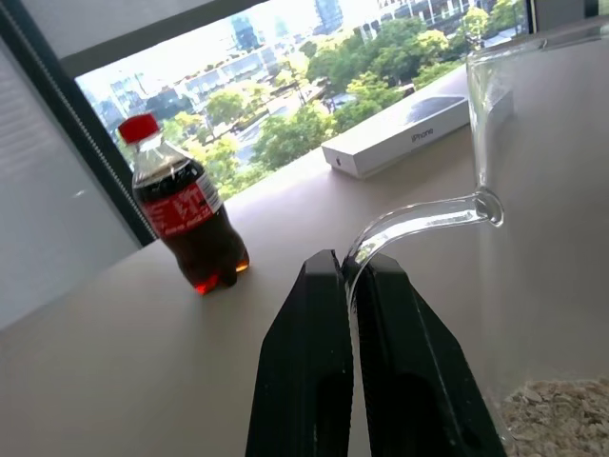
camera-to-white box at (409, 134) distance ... 41.3 centimeters
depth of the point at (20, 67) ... 56.7 centimeters
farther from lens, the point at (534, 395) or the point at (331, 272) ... The point at (534, 395)
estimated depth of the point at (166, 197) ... 27.1 centimeters
